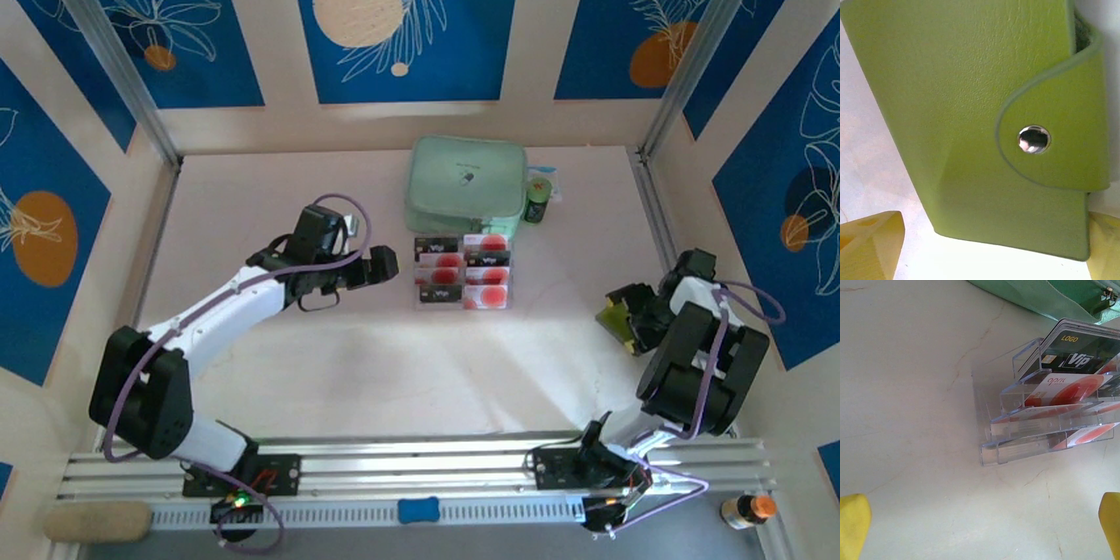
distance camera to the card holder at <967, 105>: 74 mm
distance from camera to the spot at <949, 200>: 97 mm
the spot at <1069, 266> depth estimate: 117 mm
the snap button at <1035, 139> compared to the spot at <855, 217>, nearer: The snap button at <1035, 139>
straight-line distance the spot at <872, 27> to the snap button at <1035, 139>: 62 mm
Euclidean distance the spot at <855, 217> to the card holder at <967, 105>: 161 mm
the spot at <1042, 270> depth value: 127 mm
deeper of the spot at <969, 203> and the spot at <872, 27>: The spot at <969, 203>
